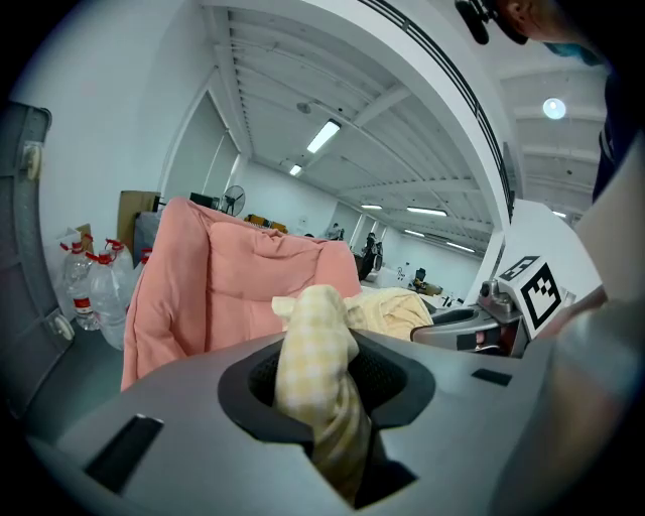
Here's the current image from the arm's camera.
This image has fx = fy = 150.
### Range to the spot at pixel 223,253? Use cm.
The depth is 36.9 cm.

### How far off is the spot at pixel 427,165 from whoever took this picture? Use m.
It's roughly 2.190 m from the lens.

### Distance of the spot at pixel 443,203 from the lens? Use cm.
Looks like 293.0 cm.

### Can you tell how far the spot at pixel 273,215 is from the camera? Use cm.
It's 473.6 cm away.

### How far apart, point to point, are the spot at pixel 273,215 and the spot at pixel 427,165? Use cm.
I'd say 433.0 cm.

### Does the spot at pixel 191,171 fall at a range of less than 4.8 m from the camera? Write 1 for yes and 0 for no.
1

